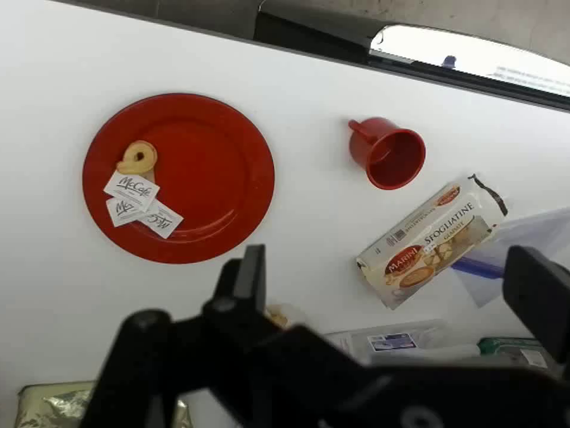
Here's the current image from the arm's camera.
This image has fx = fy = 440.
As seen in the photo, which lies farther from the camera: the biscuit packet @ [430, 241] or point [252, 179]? biscuit packet @ [430, 241]
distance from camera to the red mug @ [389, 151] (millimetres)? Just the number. 683
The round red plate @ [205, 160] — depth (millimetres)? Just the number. 616
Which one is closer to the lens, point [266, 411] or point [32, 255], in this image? point [266, 411]
